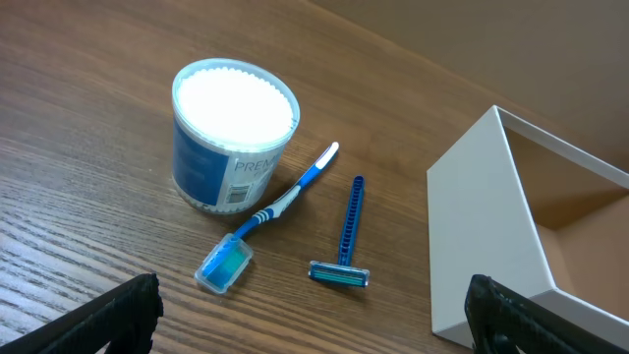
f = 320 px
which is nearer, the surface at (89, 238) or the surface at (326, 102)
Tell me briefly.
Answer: That's the surface at (89, 238).
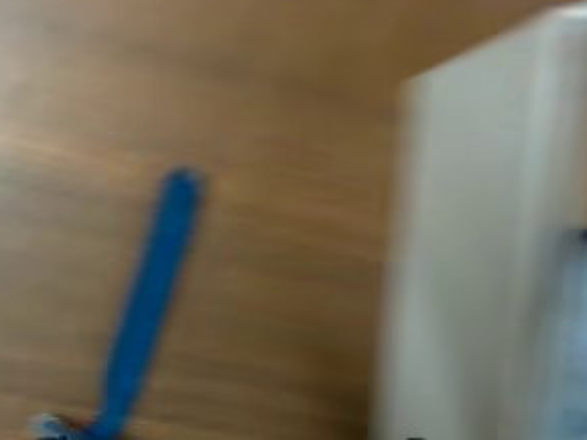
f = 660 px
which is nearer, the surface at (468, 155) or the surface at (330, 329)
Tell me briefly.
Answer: That's the surface at (468, 155).
